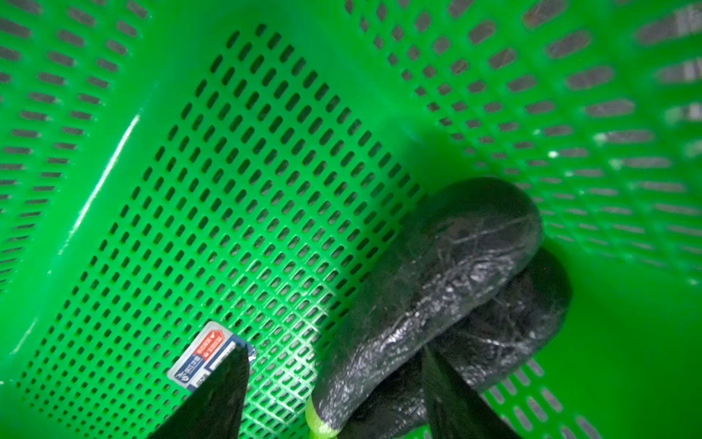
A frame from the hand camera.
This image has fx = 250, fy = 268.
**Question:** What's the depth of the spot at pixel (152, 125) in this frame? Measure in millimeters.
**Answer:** 107 mm.

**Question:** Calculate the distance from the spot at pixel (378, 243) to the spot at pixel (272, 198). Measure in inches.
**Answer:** 2.2 in.

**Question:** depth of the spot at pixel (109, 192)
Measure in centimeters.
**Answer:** 11.7 cm.

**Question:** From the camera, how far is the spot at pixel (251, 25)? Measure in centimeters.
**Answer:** 9.5 cm.

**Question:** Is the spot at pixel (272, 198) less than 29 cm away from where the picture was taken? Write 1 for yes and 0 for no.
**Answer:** 1

